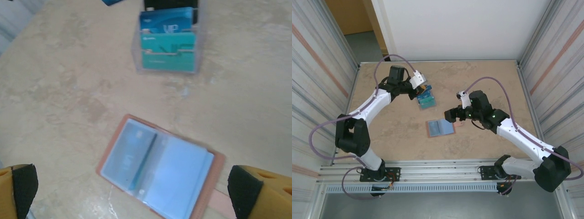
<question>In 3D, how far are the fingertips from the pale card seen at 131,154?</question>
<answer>201 millimeters</answer>
